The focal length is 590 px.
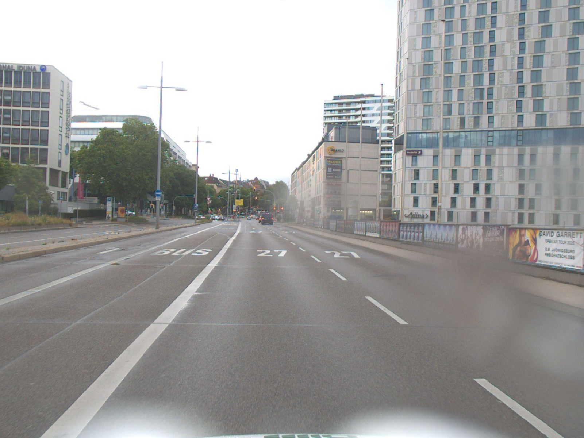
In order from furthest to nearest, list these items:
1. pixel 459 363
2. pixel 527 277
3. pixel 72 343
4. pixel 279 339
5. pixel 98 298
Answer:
1. pixel 527 277
2. pixel 98 298
3. pixel 279 339
4. pixel 72 343
5. pixel 459 363

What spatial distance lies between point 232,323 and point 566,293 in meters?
6.73

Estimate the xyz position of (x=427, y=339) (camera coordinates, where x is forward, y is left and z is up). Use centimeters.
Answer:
(754, -172, -146)

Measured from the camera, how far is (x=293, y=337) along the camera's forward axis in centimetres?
746

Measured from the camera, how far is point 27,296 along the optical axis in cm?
1084

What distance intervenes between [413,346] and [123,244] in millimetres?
24264

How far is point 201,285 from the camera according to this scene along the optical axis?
1290 cm

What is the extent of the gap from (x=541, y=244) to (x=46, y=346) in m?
12.1

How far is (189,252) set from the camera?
932 inches

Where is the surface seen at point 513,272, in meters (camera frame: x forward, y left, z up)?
(15.41, -5.74, -1.33)

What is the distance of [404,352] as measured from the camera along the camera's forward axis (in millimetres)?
6836

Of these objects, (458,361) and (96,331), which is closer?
(458,361)

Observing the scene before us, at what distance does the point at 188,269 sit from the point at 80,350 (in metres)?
9.76

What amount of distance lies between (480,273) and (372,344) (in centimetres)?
873

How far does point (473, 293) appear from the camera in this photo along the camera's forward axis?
1233cm

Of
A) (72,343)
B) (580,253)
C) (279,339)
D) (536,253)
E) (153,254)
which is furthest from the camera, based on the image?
(153,254)

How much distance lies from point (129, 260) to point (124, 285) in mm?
6607

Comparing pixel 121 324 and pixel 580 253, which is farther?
pixel 580 253

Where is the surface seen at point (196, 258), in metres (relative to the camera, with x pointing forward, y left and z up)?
(20.67, 3.37, -1.32)

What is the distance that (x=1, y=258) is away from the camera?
17.3 m

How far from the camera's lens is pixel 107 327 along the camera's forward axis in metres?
7.93

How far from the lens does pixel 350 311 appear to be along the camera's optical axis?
9.65 m

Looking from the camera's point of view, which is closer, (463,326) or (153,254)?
(463,326)
